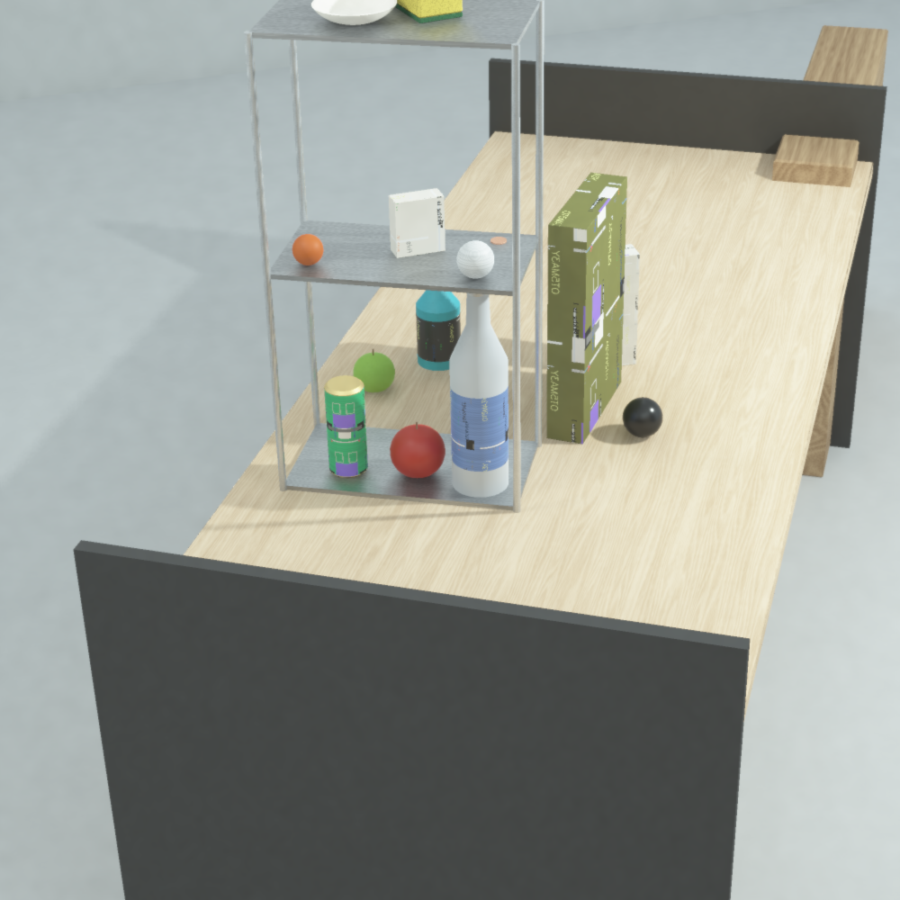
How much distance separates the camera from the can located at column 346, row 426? 2.5m
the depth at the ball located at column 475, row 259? 2.3m
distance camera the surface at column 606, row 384 2.7m
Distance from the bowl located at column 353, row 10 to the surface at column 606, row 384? 0.7m
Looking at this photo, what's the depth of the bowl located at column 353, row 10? 2.2m
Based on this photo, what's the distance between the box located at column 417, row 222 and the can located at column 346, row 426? 0.3m
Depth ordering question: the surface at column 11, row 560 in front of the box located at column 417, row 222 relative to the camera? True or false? False
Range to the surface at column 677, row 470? 2.5m
